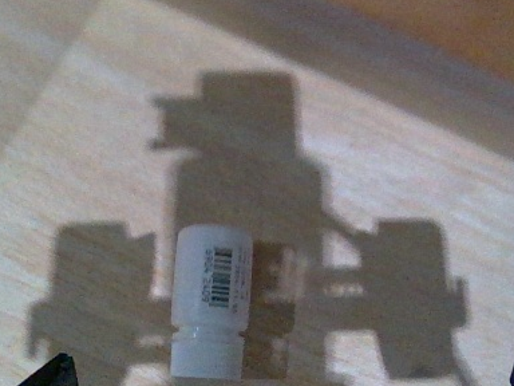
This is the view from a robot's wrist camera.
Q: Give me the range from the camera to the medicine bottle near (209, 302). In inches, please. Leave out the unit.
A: 7.7
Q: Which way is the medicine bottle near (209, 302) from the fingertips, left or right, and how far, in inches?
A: left: 0.9
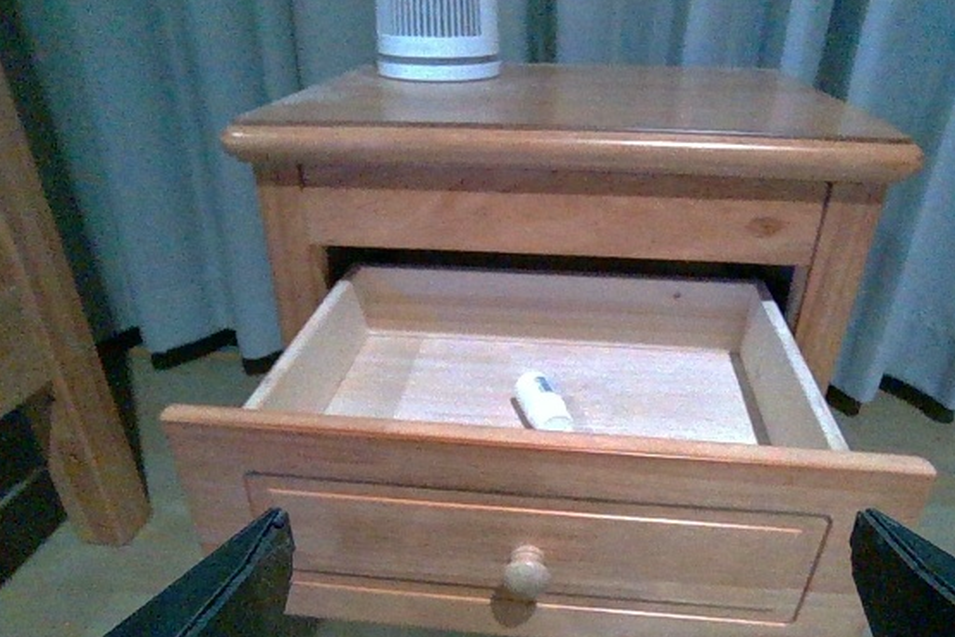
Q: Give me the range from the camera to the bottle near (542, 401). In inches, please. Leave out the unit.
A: 17.6
